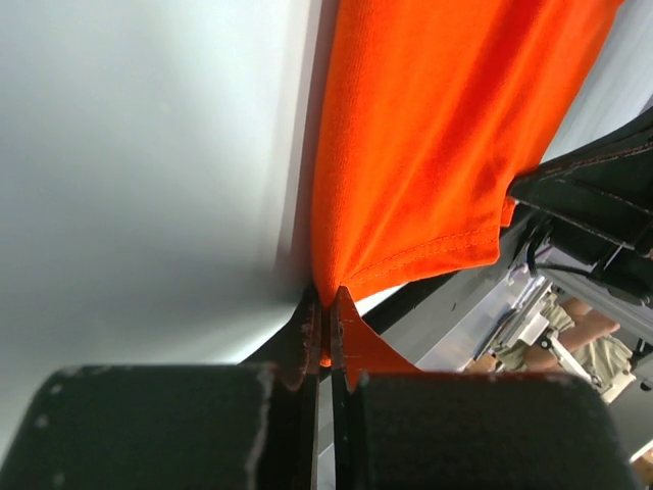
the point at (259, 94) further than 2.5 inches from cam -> Yes
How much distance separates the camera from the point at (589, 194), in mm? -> Its depth is about 238 millimetres.
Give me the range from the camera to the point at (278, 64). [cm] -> Estimated at 8.5 centimetres.
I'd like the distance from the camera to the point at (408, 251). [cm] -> It's 18.4 centimetres away.
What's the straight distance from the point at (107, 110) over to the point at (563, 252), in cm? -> It's about 50.0 centimetres.
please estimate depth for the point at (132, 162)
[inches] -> Looks like 2.9 inches.
